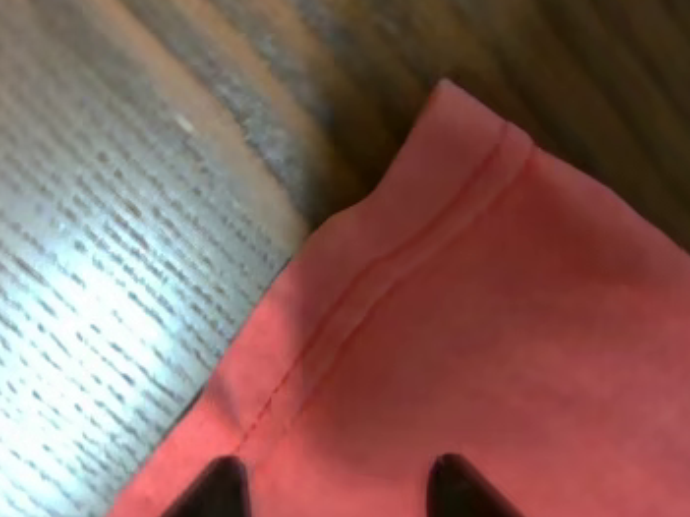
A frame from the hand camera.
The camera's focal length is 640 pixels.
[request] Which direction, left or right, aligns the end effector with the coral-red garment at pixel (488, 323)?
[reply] right
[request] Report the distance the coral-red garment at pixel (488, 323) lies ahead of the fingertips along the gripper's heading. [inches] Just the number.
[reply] 1.4
